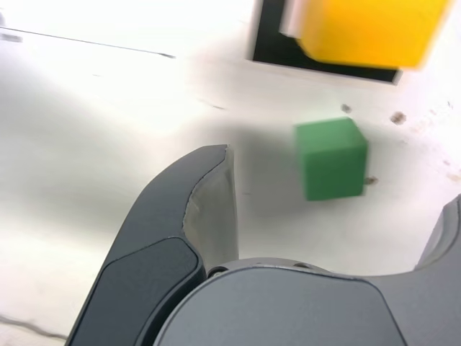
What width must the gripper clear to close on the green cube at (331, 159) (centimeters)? I'd put it at 4.1 cm.
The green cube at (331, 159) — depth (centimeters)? 17.7 cm or so.
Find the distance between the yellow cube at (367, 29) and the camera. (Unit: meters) 0.093 m, roughly.
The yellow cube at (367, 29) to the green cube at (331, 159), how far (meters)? About 0.094 m.
